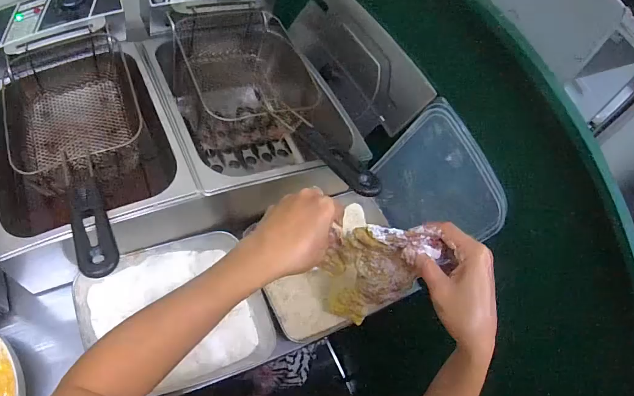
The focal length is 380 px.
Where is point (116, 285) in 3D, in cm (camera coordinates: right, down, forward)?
(-28.4, 12.1, 47.1)

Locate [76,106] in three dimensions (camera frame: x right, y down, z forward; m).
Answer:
(-0.362, -0.165, 0.495)

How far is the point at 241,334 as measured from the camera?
1.670ft

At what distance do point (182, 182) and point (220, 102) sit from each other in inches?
10.45

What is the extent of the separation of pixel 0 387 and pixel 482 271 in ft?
1.988

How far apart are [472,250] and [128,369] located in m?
0.306

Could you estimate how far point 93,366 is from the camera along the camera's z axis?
0.235 m

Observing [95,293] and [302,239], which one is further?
[95,293]

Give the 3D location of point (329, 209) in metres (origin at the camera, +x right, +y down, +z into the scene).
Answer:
(0.011, 0.011, 0.351)

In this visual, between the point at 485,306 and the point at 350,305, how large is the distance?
22.4 cm

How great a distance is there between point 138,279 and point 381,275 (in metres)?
0.339

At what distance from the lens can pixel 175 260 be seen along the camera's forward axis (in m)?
0.513

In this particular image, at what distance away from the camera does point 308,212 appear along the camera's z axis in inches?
13.28

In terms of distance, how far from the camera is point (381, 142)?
64.8cm

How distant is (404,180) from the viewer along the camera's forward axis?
624 mm

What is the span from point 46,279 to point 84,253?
0.976 feet

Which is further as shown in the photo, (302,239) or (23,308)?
(23,308)

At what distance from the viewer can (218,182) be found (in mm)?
456

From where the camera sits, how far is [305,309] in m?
0.549

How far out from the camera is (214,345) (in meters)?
0.480
